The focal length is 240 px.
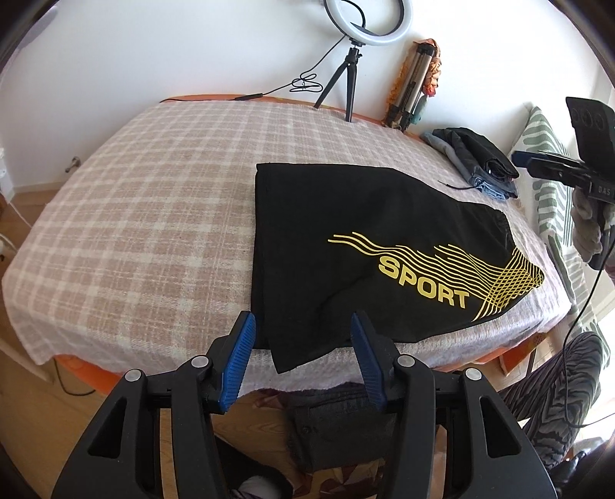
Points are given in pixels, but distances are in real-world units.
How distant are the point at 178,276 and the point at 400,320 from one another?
186 millimetres

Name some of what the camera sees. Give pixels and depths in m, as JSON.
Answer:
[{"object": "black pants", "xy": [346, 245], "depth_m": 0.220}, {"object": "checked bed", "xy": [146, 214], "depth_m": 0.206}]

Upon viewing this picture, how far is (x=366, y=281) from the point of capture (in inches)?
7.74

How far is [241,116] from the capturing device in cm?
40.1

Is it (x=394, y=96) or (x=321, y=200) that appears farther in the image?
(x=394, y=96)

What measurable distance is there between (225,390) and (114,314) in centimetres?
14.6

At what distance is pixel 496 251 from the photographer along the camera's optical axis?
0.930ft

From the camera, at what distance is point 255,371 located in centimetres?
15.4

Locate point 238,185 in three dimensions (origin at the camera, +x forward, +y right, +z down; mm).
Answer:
(257, -75, -79)

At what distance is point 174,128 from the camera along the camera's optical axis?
340 millimetres

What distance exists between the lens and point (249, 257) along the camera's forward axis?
20.0 centimetres

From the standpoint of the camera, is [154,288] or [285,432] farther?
[285,432]

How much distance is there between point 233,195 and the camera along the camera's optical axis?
24.5 centimetres

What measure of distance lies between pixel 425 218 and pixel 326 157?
0.573ft

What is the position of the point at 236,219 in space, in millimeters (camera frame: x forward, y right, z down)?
(224, -65, -34)

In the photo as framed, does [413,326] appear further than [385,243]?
No

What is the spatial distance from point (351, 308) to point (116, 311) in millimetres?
190

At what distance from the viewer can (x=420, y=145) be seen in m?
0.555
